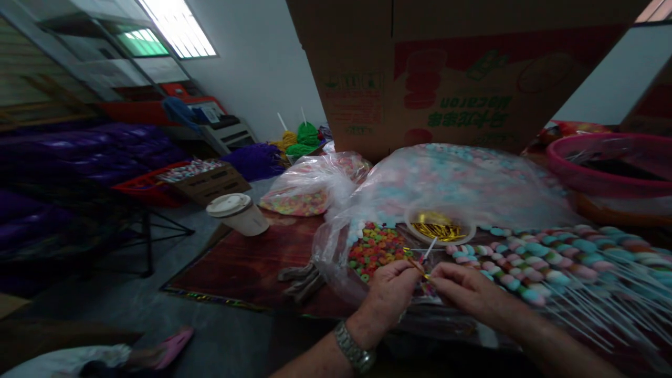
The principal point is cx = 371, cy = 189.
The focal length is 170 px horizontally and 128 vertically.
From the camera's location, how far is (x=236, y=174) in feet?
5.076

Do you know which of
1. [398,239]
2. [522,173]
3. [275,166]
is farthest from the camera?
[275,166]

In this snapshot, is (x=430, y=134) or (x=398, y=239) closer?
(x=398, y=239)

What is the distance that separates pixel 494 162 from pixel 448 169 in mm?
132

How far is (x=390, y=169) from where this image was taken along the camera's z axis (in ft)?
1.687

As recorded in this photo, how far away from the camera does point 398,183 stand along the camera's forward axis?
0.507m

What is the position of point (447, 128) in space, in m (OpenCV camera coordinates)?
(0.257, -0.273, 0.567)

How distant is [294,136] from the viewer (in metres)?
1.916

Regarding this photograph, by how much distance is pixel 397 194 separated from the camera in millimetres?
501

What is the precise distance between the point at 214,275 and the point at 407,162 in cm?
59.8

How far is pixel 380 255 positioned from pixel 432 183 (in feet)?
0.999

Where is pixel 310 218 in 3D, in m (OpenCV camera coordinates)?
(-0.186, 0.121, 0.515)

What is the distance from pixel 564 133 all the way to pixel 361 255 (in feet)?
3.719

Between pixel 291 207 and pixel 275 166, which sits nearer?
pixel 291 207

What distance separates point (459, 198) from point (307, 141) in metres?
1.752

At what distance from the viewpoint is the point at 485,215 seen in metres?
0.449

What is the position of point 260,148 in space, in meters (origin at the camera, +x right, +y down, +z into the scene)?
(-1.244, -0.614, 1.900)

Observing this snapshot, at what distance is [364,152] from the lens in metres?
0.720

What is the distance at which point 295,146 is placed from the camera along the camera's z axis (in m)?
1.833

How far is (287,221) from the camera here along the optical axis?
510 millimetres

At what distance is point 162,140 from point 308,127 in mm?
1327

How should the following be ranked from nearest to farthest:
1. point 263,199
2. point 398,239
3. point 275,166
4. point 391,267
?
point 391,267
point 398,239
point 263,199
point 275,166

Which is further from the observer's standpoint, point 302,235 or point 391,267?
point 302,235
